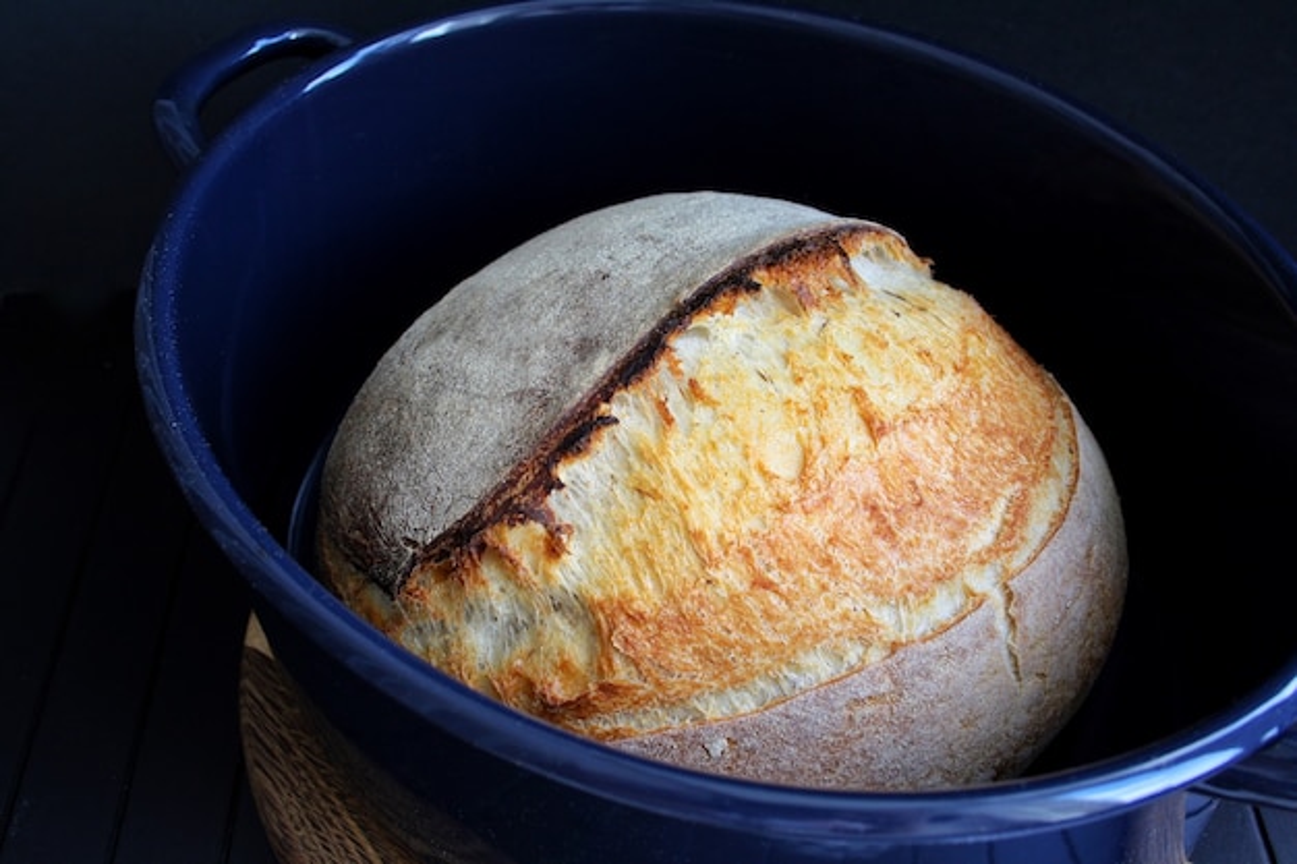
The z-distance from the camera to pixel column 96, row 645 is 80.2 centimeters.
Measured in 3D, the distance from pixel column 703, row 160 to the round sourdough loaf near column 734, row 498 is 19.3 centimeters.
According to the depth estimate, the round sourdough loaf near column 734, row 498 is 57.5 centimeters from the camera.
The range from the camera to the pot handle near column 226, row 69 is 66.9 centimeters.
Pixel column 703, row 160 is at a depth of 73.7 centimeters.
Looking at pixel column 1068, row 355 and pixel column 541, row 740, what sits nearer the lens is pixel column 541, row 740.
